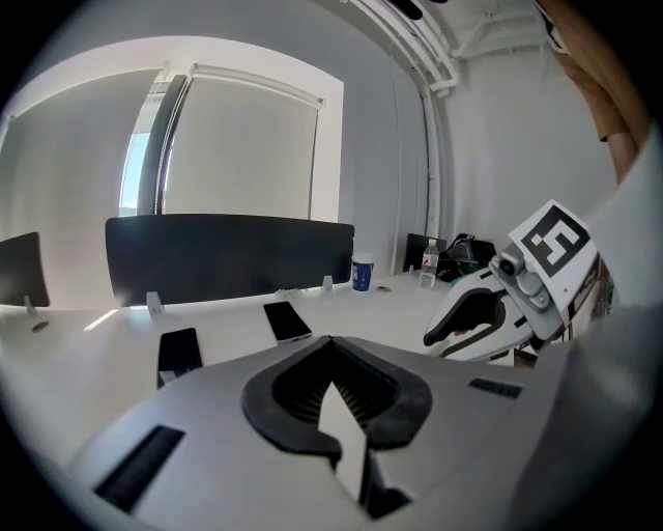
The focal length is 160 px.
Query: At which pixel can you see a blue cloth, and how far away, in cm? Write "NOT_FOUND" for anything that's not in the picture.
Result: NOT_FOUND
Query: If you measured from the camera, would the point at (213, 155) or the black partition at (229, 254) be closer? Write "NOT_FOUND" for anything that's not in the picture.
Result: the black partition at (229, 254)
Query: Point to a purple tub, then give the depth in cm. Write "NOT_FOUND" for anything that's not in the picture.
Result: NOT_FOUND
